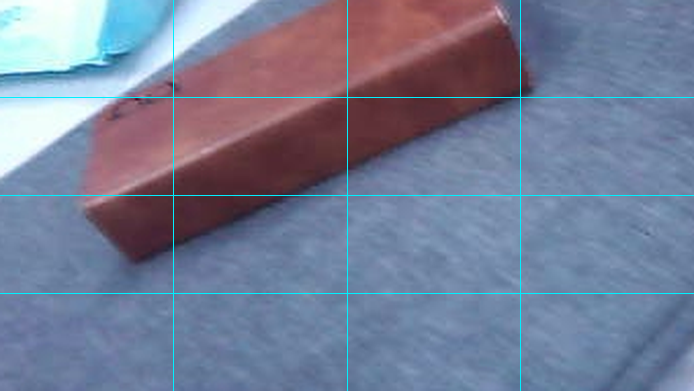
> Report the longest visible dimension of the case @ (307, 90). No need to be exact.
I make the case @ (307, 90) about 160 mm.
